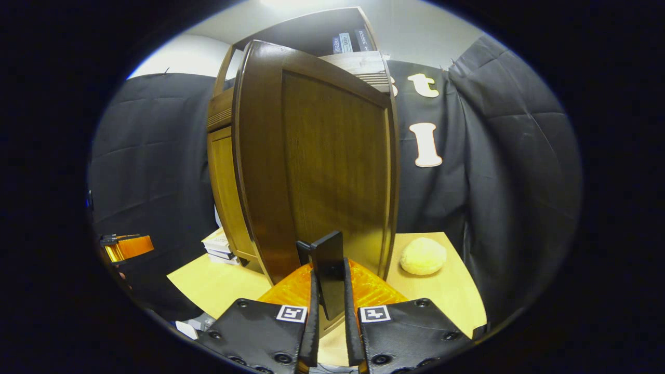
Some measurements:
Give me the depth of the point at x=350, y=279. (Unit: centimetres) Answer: 10.5 centimetres, roughly.
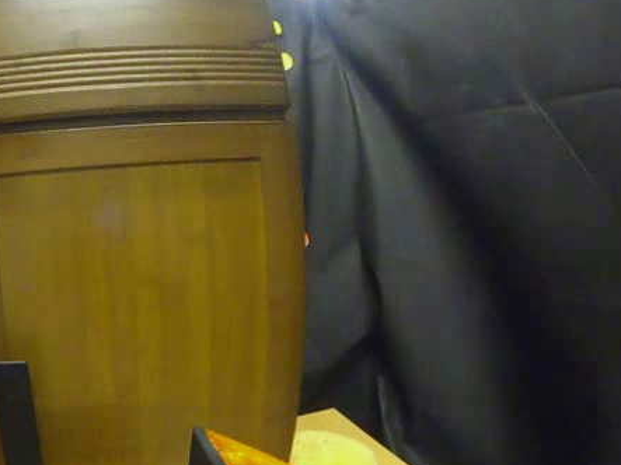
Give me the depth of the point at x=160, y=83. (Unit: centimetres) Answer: 31.5 centimetres, roughly.
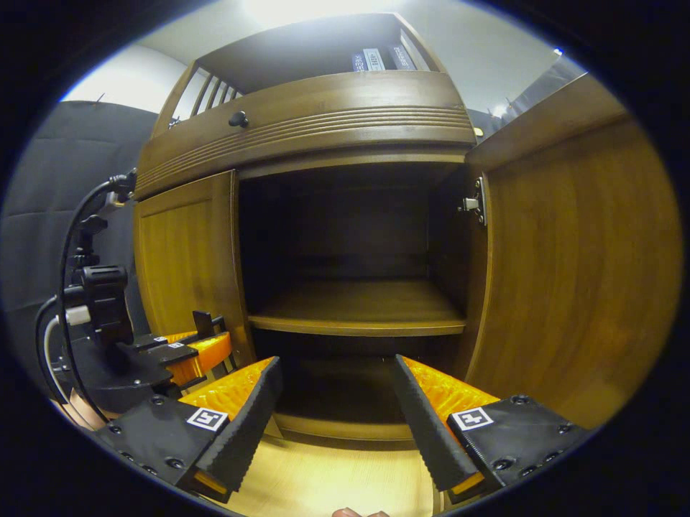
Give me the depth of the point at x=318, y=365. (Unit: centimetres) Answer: 61.5 centimetres, roughly.
